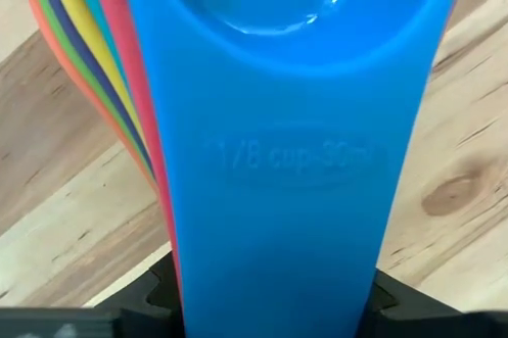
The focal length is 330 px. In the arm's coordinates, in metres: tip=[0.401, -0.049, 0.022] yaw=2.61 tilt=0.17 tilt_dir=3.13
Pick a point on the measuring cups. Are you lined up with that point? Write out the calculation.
Measuring cups: pixel (296, 194)
Spot straight below the gripper: (240, 211)
Gap right in the picture ~ -0.008 m (measured parallel to the ground, though from here the point appears right of the landing spot)
Gap up in the picture ~ 0.033 m
Picture right, in the arm's axes = (cos(yaw), sin(yaw)) = (cos(2.61), sin(2.61)) = (-0.862, 0.507)
Picture up, in the arm's axes = (-sin(yaw), cos(yaw)) = (-0.507, -0.862)
Move = gap right * picture right + gap up * picture up = -0.008 * (-0.862, 0.507) + 0.033 * (-0.507, -0.862) = (-0.010, -0.033) m
Goal = tip + move = (0.401, -0.049) + (-0.010, -0.033) = (0.391, -0.082) m
Length of the move = sqrt((-0.010)**2 + (-0.033)**2) = 0.034 m
Lined up (within 0.02 m)? 0.034 >= 0.02, so no
